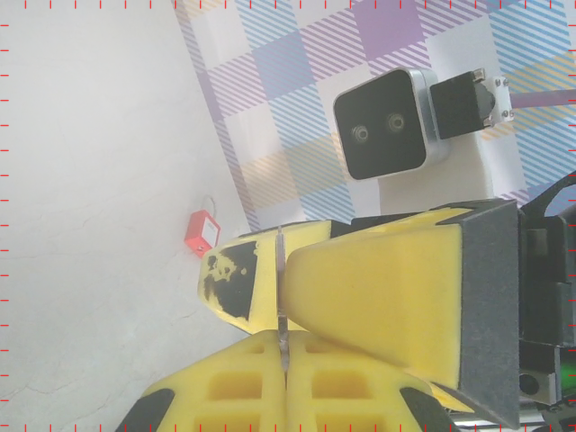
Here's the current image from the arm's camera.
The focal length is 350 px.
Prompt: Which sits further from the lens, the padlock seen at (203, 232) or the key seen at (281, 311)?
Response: Farther: the padlock

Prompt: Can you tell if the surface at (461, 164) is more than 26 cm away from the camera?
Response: No

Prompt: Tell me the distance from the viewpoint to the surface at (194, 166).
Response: 47.1 cm.

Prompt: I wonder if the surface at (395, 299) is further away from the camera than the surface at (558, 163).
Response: No

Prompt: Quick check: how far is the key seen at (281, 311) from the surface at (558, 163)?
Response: roughly 60.9 cm

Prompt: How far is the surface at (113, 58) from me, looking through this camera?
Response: 37.3 cm from the camera.

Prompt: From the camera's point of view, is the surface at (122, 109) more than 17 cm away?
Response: Yes

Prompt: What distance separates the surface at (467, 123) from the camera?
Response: About 14.0 cm.

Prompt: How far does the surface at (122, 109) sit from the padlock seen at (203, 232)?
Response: That's roughly 15.7 cm.

